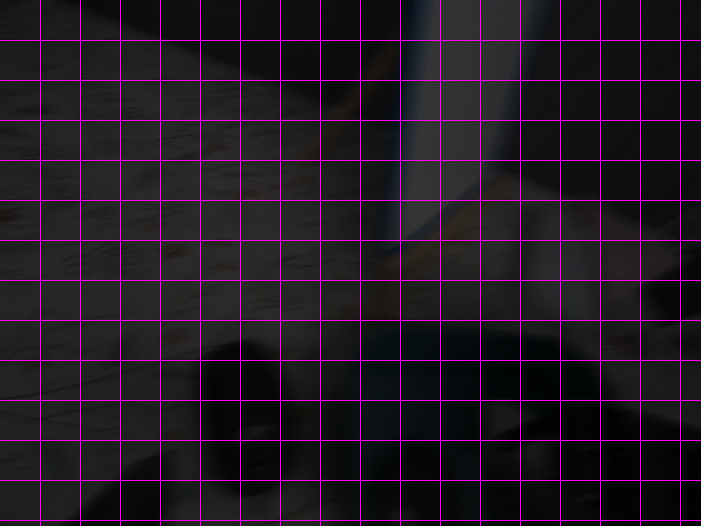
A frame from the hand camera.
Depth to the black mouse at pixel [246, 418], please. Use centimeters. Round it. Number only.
22

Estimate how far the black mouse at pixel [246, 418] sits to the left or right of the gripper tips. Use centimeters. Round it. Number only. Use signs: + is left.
5

